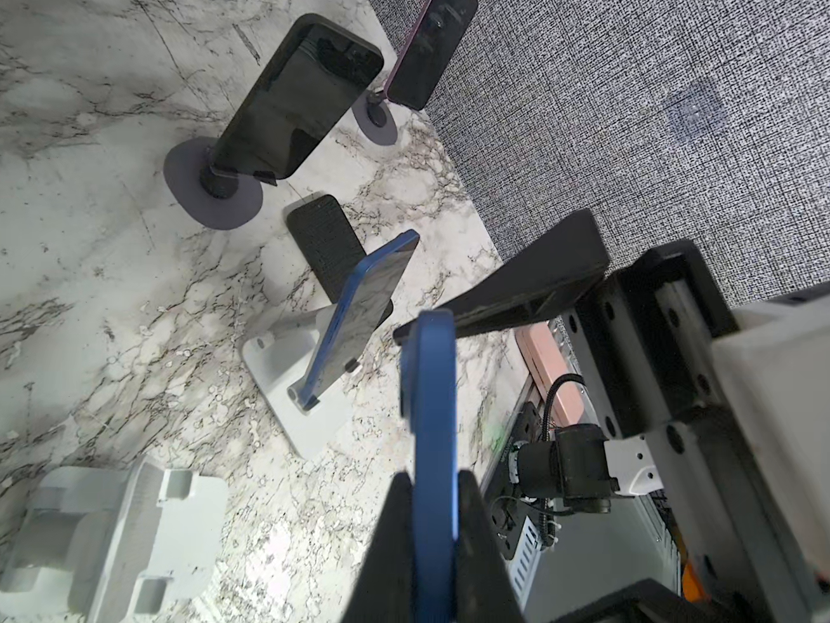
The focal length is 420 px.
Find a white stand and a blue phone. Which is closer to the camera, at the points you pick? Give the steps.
White stand: at (117, 541), depth ≈ 17.2 cm
Blue phone: at (430, 350), depth ≈ 7.9 cm
Compare the depths: 7.9 < 17.2
Closer to the camera: blue phone
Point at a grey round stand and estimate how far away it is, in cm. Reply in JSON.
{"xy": [219, 213], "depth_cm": 37.9}
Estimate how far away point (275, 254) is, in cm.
41.0
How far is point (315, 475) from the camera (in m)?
0.370
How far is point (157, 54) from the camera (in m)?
0.384
